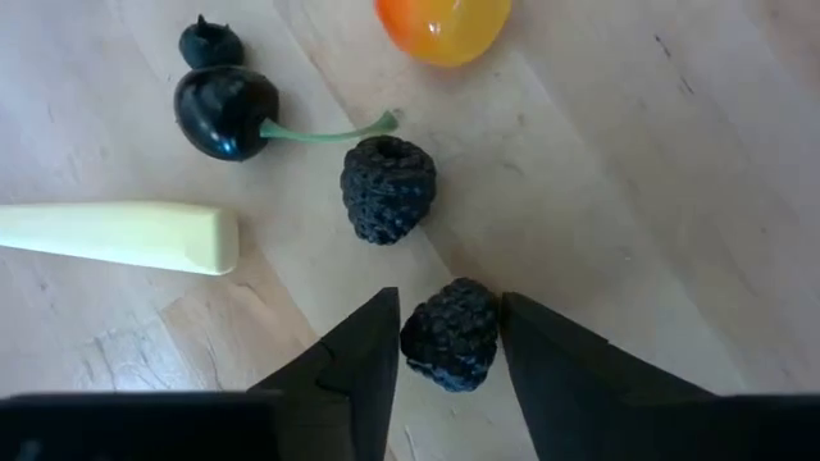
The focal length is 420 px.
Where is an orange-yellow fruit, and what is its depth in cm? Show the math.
Location: (441, 26)
Opposite edges: (388, 33), (499, 33)
Apparent size = 499 - 388 = 111 px
Physical size: about 2.4 cm
Distance from the camera = focal length * physical size / apparent size = 420 * 2.4 / 111 = 9.1 cm
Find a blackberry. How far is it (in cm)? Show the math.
Location: (447, 336)
Opposite edges: (429, 378), (484, 286)
Apparent size = sqrt((484 - 429)^2 + (378 - 286)^2) = 107 px
Physical size: about 2.6 cm
Distance from the camera = focal length * physical size / apparent size = 420 * 2.6 / 107 = 10.2 cm
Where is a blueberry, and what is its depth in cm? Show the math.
Location: (209, 41)
Opposite edges: (178, 44), (239, 37)
Apparent size = sqrt((239 - 178)^2 + (44 - 37)^2) = 61 px
Physical size: about 1.6 cm
Distance from the camera = focal length * physical size / apparent size = 420 * 1.6 / 61 = 11.0 cm
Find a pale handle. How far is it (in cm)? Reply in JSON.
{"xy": [122, 237], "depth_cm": 11.7}
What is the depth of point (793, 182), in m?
0.093
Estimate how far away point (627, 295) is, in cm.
10.2
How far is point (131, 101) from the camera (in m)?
0.125
